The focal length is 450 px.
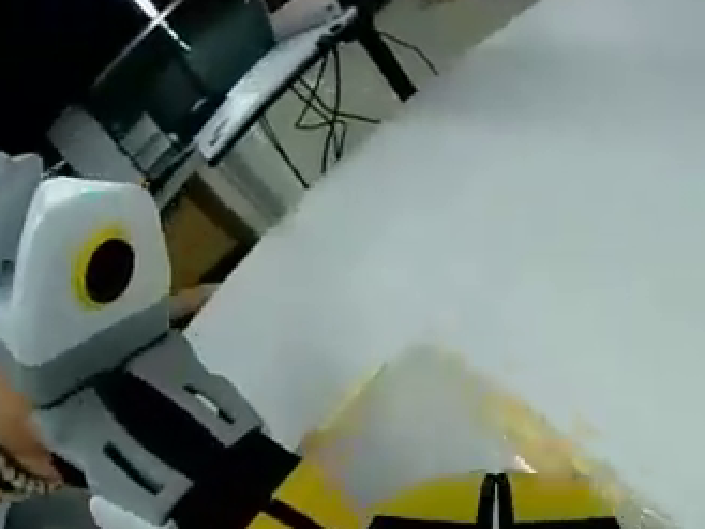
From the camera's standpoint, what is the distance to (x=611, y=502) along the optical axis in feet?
0.502

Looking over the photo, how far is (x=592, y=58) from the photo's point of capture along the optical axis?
386 millimetres

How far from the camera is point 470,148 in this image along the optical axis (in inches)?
16.17

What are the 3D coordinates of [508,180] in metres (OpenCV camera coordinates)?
(0.123, -0.068, 0.342)

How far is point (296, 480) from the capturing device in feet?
0.489

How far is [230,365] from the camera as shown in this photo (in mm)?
450

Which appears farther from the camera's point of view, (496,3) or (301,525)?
(496,3)

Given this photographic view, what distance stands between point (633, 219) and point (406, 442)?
0.194 m

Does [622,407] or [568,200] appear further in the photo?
[568,200]

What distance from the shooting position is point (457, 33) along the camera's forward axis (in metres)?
3.217

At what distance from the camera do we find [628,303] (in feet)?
0.677

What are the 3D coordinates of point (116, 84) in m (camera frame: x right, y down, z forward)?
(-2.839, -1.967, 4.404)

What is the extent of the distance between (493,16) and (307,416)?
3618 millimetres

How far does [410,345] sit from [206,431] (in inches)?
6.82

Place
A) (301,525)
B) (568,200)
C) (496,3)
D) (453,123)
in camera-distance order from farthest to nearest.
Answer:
(496,3) > (453,123) > (568,200) > (301,525)

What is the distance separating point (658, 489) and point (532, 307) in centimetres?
13.1

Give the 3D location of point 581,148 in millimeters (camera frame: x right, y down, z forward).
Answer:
(172, -92, 308)

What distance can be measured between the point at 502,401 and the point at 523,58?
0.429 metres

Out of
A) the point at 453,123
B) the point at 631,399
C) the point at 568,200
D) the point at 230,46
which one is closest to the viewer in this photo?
the point at 631,399

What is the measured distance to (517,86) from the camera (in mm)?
439

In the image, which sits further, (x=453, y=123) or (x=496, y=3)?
(x=496, y=3)

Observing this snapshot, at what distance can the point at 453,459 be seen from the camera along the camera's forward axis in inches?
8.71

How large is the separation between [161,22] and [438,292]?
5.404 metres
